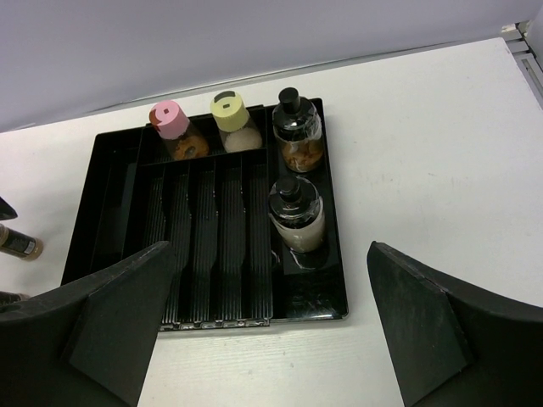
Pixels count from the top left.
In camera coordinates, the yellow-capped bottle at (231, 119) has a depth of forty-six centimetres.
Comparing the pink-capped bottle at (174, 127) with the point at (30, 95), the nearer to the camera is the pink-capped bottle at (174, 127).
In this image, the depth of the point at (21, 29) is roughly fifty-three centimetres.
